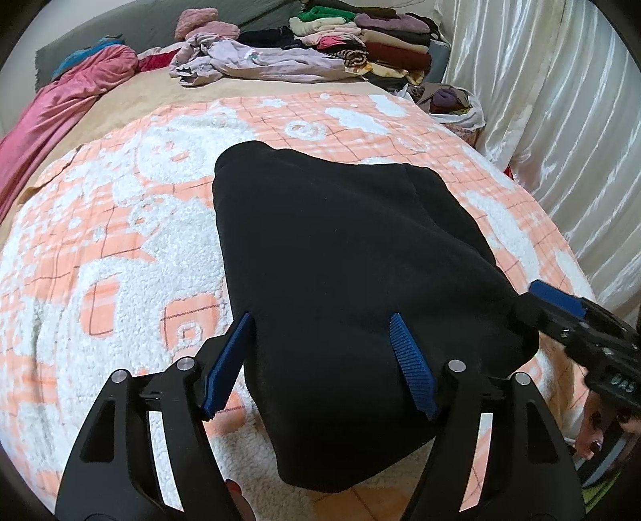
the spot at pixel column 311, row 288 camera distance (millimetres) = 120
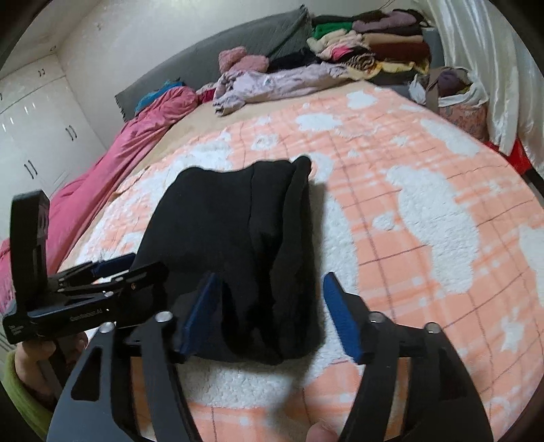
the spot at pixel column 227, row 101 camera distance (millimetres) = 766
